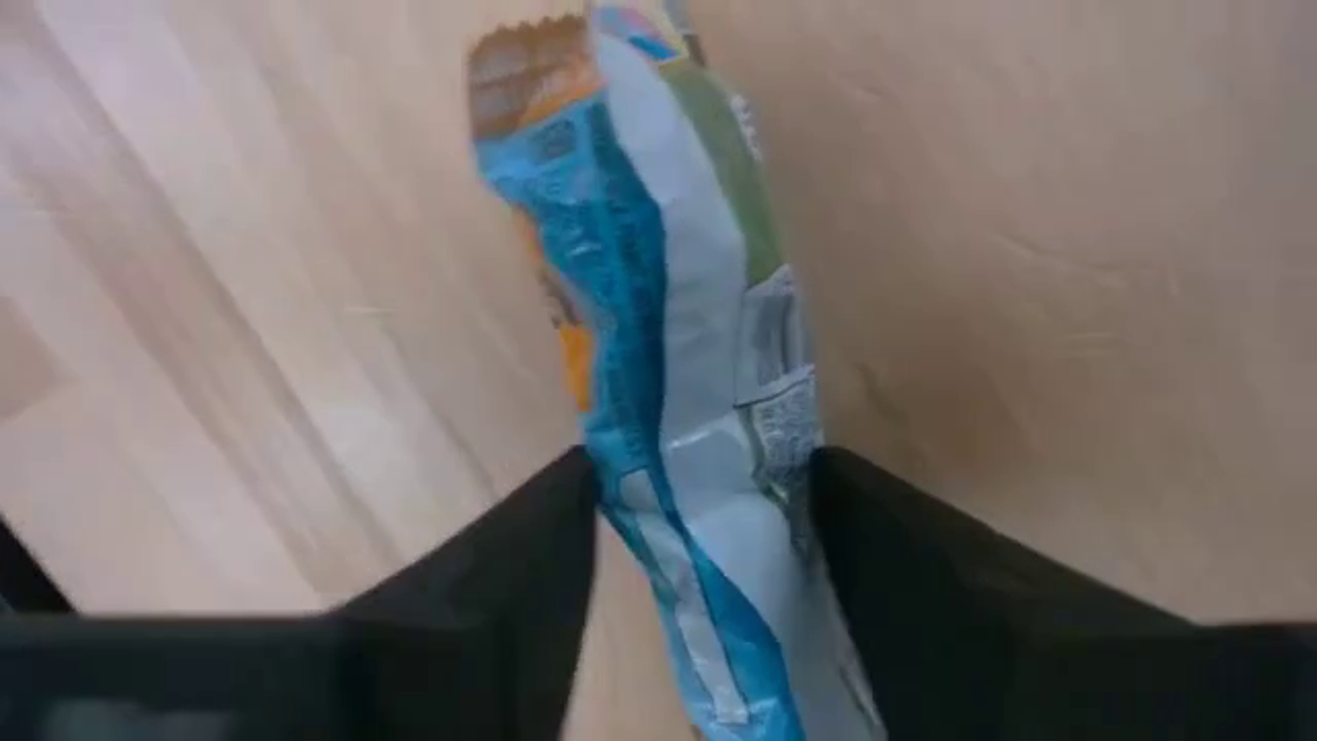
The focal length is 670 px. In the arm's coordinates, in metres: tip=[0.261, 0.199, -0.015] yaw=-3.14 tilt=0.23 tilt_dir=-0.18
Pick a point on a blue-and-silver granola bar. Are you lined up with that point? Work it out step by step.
Blue-and-silver granola bar: pixel (690, 392)
Spot straight below the gripper: (721, 481)
Error right in the picture ≈ -0.002 m
Error up in the picture ≈ 0.023 m
Picture right, in the arm's axes = (cos(yaw), sin(yaw)) = (cos(-3.14), sin(-3.14)) = (-1.000, -0.002)
Picture up, in the arm's axes = (-sin(yaw), cos(yaw)) = (0.002, -1.000)
Move = error right · picture right + error up · picture up = -0.002 · (-1.000, -0.002) + 0.023 · (0.002, -1.000) = (0.002, -0.023) m
New position = tip + move = (0.261, 0.199) + (0.002, -0.023) = (0.263, 0.176) m
Length of the move = √(0.002² + (-0.023)²) = 0.023 m
Lined up (within 0.02 m)? 0.023 ≥ 0.02, so no
